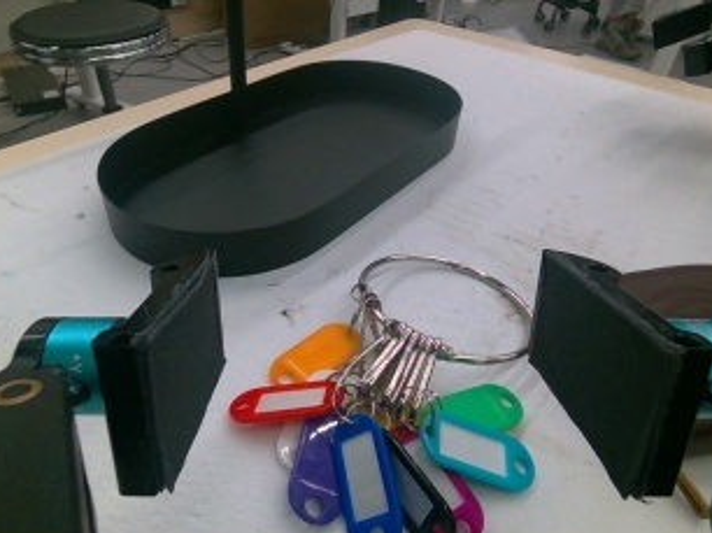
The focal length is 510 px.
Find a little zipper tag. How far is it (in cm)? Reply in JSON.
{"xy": [471, 448], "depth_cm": 19.3}
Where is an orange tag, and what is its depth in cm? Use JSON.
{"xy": [324, 352], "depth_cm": 23.3}
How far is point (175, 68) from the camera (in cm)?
226.2
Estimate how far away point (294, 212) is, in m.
0.32
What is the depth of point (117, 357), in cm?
7.2
